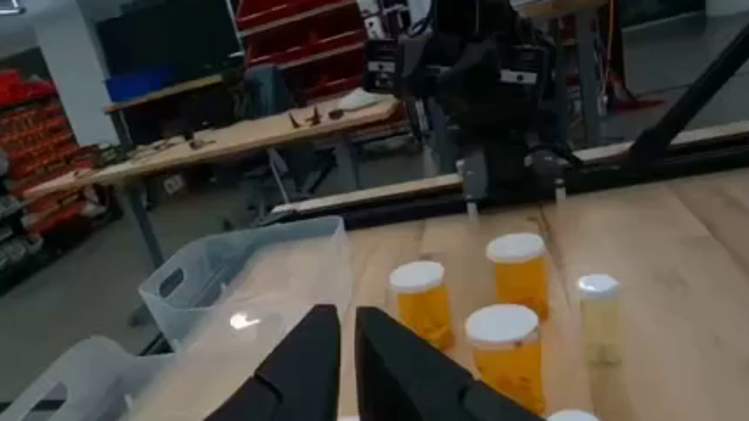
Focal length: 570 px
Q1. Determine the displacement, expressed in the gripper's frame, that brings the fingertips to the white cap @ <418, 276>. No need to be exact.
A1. 0.08 meters to the right, 0.13 meters down, 0.33 meters forward.

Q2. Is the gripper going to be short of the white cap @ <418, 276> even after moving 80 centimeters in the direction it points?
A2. No.

